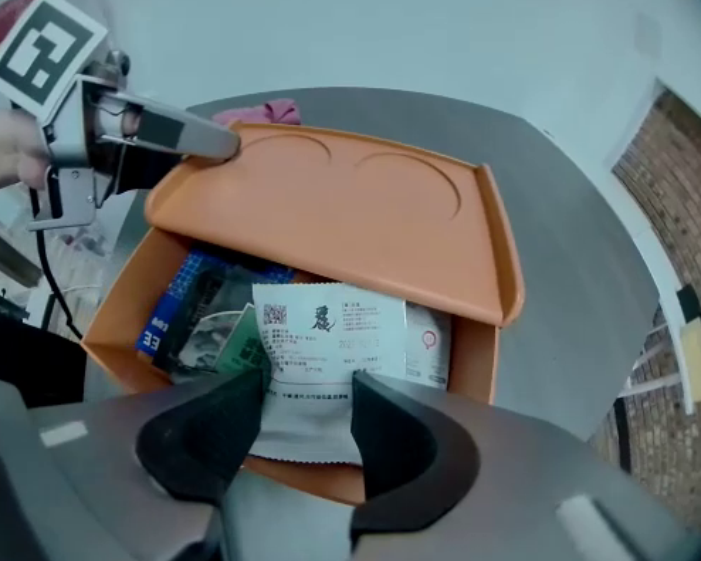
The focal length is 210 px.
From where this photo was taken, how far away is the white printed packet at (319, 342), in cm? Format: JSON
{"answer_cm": 10.1}
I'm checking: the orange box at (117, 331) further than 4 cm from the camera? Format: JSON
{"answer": true}
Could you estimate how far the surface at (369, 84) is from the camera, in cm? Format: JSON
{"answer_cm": 45.7}
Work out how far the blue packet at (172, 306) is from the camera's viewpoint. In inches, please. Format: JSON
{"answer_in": 5.0}
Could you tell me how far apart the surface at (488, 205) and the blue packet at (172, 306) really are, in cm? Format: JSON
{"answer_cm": 24.9}
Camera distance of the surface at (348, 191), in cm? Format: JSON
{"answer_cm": 13.6}
